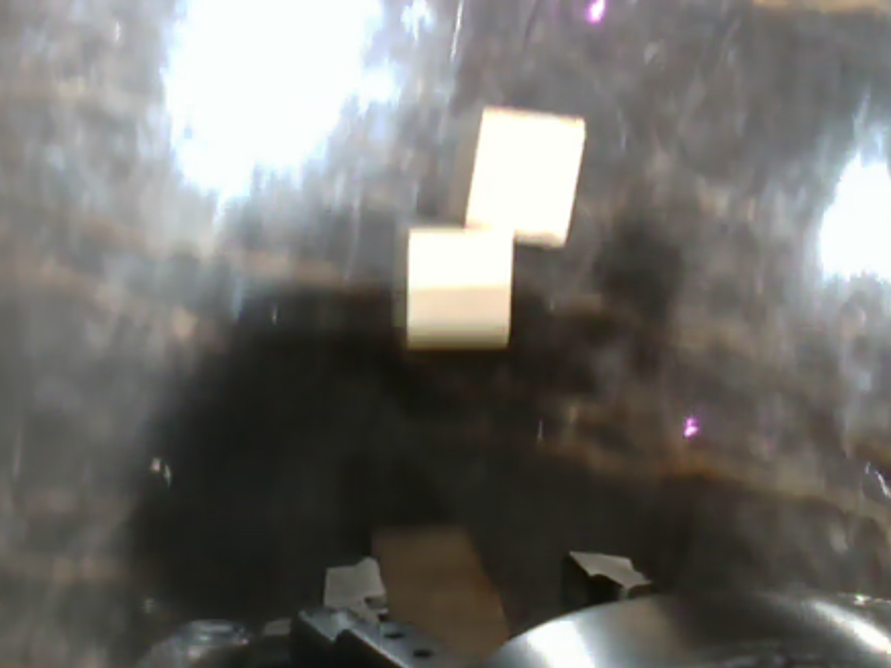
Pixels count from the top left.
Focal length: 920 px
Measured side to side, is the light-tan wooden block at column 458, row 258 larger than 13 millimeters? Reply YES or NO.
YES.

